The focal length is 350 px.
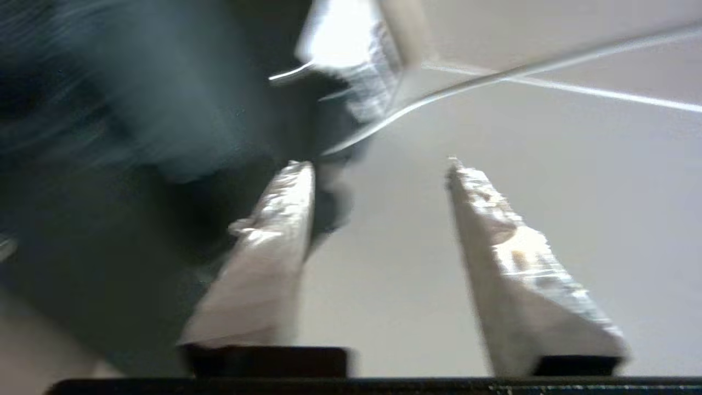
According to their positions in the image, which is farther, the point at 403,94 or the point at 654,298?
the point at 403,94

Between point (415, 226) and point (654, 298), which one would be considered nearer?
point (654, 298)

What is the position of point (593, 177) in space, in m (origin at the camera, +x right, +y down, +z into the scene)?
(0.254, -0.023, 0.371)

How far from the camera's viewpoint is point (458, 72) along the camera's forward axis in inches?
18.32

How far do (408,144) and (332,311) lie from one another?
0.25m

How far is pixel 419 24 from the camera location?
0.40 meters

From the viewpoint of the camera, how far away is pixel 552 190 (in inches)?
15.26

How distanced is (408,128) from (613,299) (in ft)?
0.98

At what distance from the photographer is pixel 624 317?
0.34m

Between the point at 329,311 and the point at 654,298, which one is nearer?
the point at 654,298

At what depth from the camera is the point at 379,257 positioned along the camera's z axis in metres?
0.47

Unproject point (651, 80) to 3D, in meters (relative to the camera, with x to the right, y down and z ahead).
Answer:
(0.284, -0.113, 0.334)

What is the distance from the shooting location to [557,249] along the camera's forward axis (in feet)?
1.23

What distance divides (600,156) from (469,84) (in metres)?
0.17

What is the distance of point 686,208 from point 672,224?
0.02 m

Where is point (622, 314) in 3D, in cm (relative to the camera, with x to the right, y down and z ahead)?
(26.1, 11.2, 33.9)

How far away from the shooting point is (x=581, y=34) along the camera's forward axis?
31.5cm

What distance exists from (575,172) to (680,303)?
0.492 ft

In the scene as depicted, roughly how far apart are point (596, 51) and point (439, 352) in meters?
0.35

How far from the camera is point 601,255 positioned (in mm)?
357

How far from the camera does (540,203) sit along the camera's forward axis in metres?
0.39
